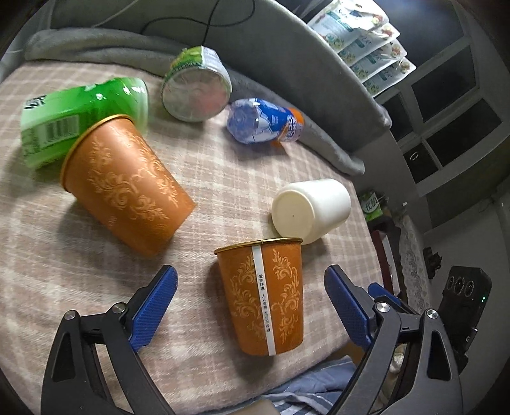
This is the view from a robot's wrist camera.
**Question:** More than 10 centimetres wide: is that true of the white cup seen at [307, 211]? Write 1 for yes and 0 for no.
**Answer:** 0

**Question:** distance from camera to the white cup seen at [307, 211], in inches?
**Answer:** I'd estimate 7.7 inches.

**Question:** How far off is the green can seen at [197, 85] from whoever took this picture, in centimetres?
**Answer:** Roughly 17.8 centimetres.

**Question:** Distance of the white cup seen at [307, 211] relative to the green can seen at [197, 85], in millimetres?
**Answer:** About 181 millimetres.

